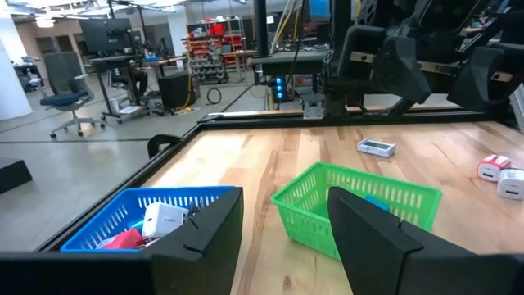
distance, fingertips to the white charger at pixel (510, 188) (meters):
0.387
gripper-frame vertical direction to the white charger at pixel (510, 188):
down
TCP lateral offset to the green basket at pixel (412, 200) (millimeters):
153 to the right
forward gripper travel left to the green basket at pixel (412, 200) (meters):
0.160
